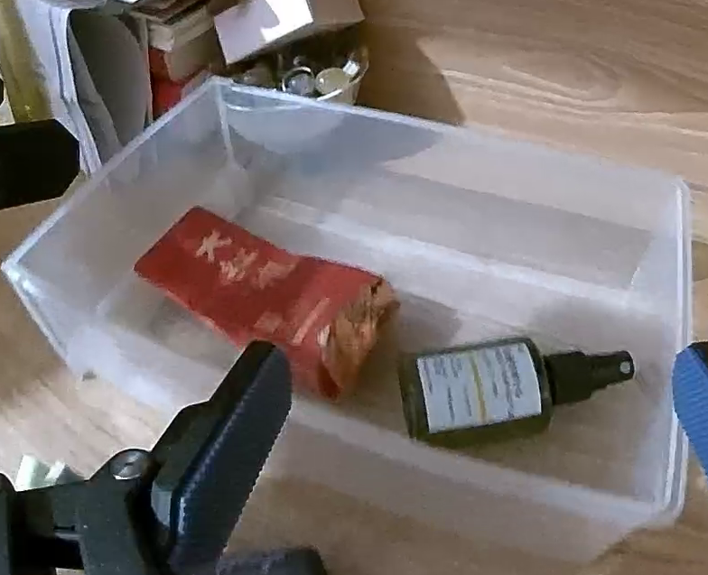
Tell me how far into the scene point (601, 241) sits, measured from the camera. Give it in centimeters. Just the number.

25.9

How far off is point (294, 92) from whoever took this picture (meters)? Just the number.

0.327

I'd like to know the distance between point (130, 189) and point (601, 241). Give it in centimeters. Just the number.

23.8

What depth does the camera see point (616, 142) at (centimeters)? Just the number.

33.1

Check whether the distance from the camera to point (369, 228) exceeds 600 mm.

No.

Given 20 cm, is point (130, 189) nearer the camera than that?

No.

